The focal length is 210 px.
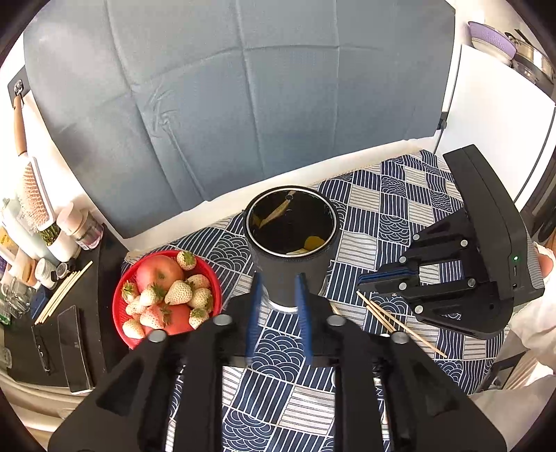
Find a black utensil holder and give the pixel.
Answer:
[291,243]

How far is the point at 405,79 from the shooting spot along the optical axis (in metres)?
0.422

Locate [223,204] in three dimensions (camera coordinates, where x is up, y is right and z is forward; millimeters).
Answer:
(50, -124, 486)

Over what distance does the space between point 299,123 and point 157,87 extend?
0.297 m

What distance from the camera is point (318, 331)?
0.248ft

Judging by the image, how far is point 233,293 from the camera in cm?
34.2

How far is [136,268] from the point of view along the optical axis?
0.291 metres

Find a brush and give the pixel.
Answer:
(36, 198)

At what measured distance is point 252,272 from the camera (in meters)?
0.365

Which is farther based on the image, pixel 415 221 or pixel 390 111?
pixel 390 111

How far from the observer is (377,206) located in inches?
17.65

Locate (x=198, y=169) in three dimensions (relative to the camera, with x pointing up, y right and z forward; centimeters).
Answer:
(11.5, -16.0, 40.6)

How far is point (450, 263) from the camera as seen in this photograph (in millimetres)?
338

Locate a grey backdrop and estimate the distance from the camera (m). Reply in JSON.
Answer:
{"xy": [243, 104], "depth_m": 0.343}

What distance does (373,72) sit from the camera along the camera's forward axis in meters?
0.381

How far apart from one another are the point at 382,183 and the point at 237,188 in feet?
1.186

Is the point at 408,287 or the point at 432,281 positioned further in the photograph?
the point at 432,281

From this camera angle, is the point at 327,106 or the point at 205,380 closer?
the point at 205,380

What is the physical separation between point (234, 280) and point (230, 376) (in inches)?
6.50

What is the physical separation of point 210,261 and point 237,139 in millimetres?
241
